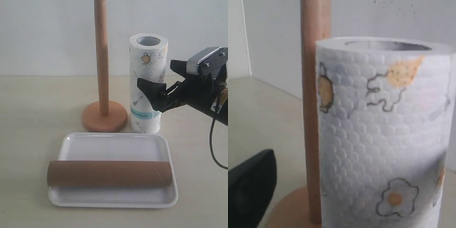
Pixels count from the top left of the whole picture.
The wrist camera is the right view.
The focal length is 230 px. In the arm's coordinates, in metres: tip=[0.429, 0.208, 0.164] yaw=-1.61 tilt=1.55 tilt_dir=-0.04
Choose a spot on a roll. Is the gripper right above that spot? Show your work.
Roll: pixel (384, 133)
Where the gripper would land: (373, 165)
Gap right in the image ≈ 0.004 m
Gap up in the image ≈ -0.009 m (measured in the arm's xy plane; from this camera angle, the point appears above the landing spot)
Image right, in the arm's axes = (cos(yaw), sin(yaw)) = (cos(-1.61), sin(-1.61)) = (-0.039, -0.999)
Image up, in the arm's axes = (-sin(yaw), cos(yaw)) = (0.999, -0.039)
Move = gap right × image right + gap up × image up = 0.004 × (-0.039, -0.999) + (-0.009) × (0.999, -0.039) = (-0.009, -0.004) m
New position = tip + move = (0.429, 0.208) + (-0.009, -0.004) = (0.420, 0.204) m
Distance to move = √((-0.009)² + (-0.004)²) = 0.010 m
Lined up (within 0.02 m)? 0.010 < 0.02, so yes
